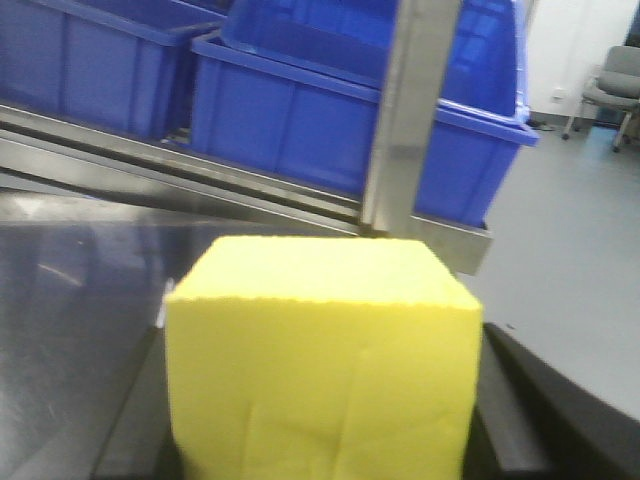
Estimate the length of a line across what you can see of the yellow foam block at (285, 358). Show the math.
Physical span ~ 5.1 cm
Edges: (166, 358), (479, 358)
Span in the image = 479 - 166 = 313 px
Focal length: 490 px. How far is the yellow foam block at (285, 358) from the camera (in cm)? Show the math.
Distance = focal length * physical span / span in the image = 490 * 5.1 / 313 = 8.0 cm
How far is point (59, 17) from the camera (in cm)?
64.0
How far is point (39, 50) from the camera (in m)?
0.660
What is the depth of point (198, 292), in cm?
7.7
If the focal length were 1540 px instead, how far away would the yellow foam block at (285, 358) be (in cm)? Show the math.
Distance = focal length * physical span / span in the image = 1540 * 5.1 / 313 = 25.1 cm
